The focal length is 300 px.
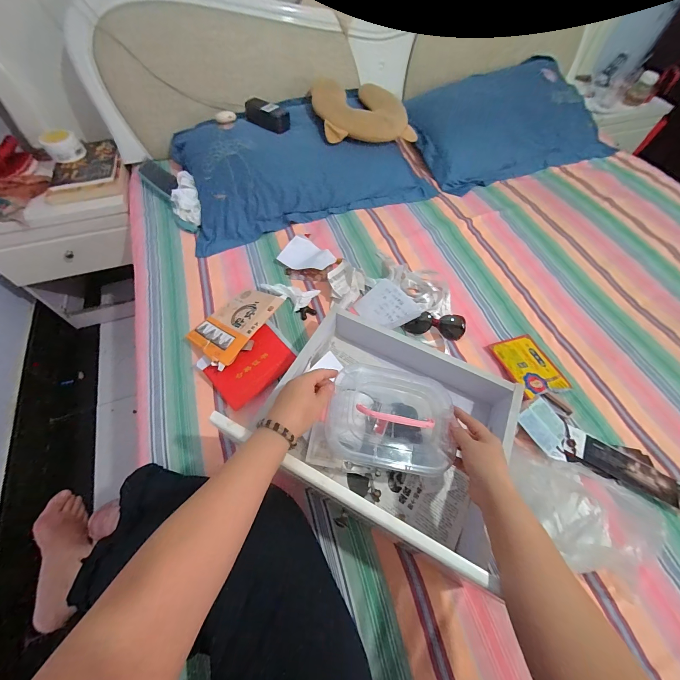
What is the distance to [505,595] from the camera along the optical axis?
0.989 ft

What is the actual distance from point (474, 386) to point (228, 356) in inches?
18.61

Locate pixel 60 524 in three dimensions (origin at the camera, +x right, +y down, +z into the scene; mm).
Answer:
(-505, 335, 534)

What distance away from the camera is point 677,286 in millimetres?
796

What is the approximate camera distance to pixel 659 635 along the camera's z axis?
16.03 inches

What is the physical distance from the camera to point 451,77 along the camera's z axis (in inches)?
43.50

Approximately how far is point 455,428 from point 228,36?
113.9cm

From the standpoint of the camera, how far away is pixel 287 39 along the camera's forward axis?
0.845 m

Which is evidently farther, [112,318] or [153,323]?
[112,318]

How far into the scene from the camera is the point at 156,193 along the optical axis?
884 mm

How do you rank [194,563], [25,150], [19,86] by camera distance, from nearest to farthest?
1. [194,563]
2. [19,86]
3. [25,150]

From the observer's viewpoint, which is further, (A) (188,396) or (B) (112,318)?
(B) (112,318)

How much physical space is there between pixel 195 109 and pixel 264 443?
104.7 centimetres

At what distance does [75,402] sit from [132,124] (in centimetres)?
94.2

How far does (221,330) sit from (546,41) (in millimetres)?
1756

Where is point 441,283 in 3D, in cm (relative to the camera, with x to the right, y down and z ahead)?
(24.8, -13.8, 72.1)

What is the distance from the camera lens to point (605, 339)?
2.183 ft

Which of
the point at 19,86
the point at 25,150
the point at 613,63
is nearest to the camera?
the point at 19,86

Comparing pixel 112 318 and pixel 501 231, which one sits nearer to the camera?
pixel 501 231

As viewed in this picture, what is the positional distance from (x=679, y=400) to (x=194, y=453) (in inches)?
38.14

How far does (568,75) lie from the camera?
1277 millimetres

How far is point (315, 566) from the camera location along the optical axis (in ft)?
1.321

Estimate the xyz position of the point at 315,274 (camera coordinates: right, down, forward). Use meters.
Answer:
(-0.063, -0.170, 0.767)
